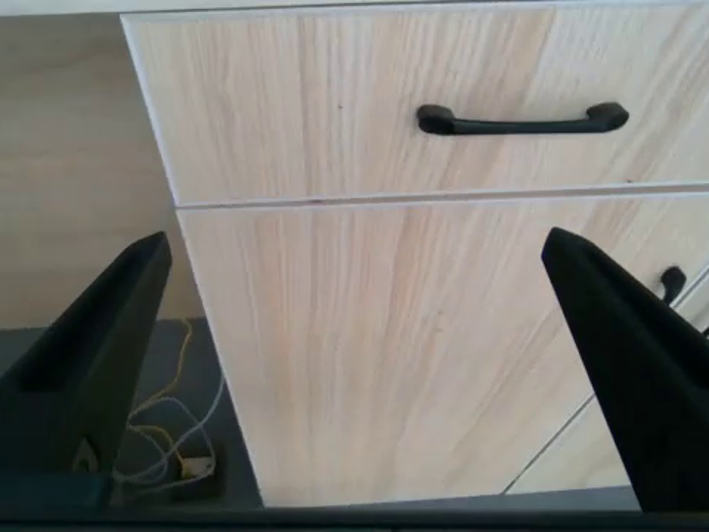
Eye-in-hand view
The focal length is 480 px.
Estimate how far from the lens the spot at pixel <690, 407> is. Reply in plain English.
The photo places the spot at pixel <690, 407> at a depth of 7.8 cm.

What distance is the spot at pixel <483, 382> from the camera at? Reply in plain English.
Relative to the camera, the spot at pixel <483, 382> sits at a depth of 59.8 cm.

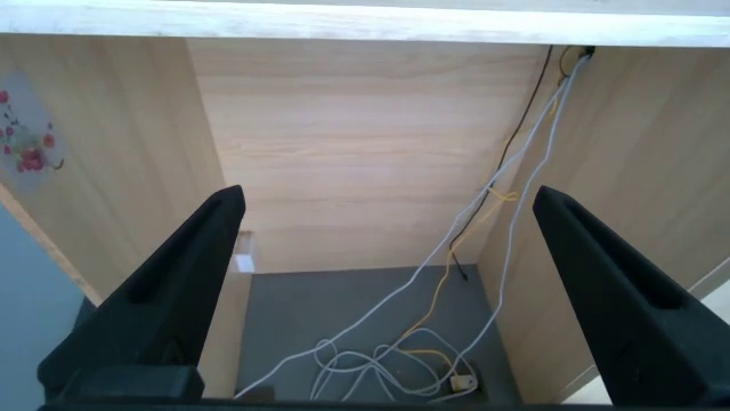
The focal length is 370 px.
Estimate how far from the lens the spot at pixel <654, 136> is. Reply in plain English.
The photo places the spot at pixel <654, 136> at a depth of 56.9 cm.

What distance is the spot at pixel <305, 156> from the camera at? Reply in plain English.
Relative to the camera, the spot at pixel <305, 156> sits at a depth of 84.6 cm.

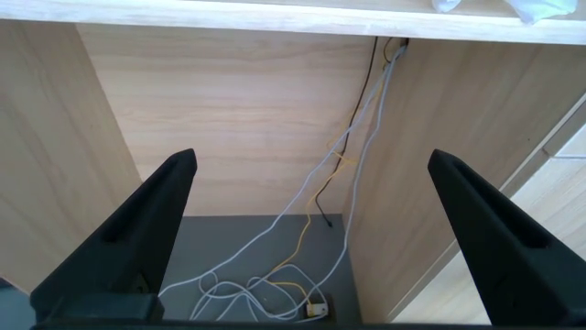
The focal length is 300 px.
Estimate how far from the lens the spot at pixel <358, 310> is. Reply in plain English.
The photo places the spot at pixel <358, 310> at a depth of 99.6 cm.

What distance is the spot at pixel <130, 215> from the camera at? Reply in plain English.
Relative to the camera, the spot at pixel <130, 215> sits at a depth of 9.1 cm.

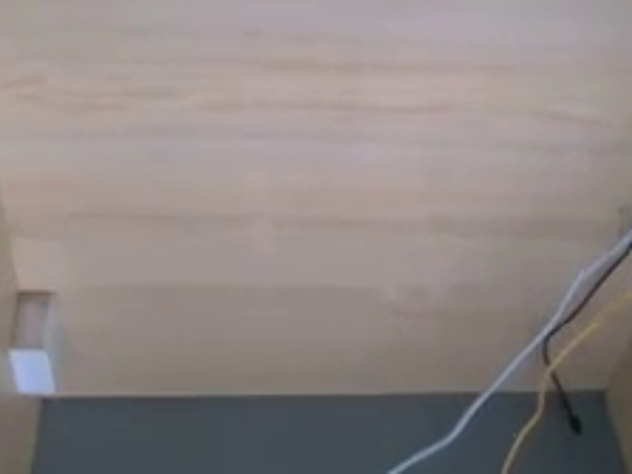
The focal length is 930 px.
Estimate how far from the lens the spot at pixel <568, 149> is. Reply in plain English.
The photo places the spot at pixel <568, 149> at a depth of 90.6 cm.

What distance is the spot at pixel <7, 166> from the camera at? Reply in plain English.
Relative to the camera, the spot at pixel <7, 166> sits at a depth of 84.5 cm.

